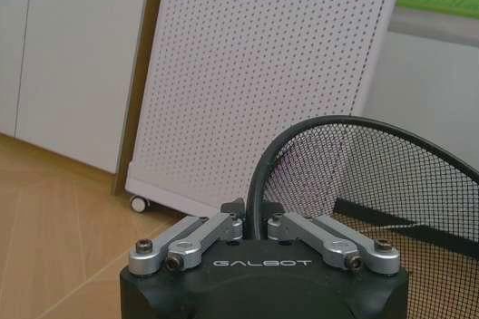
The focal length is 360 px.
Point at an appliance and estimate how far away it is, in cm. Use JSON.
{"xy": [277, 49], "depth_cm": 84.2}
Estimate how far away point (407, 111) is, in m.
1.256
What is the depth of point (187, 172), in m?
0.958
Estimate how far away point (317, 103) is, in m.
0.830
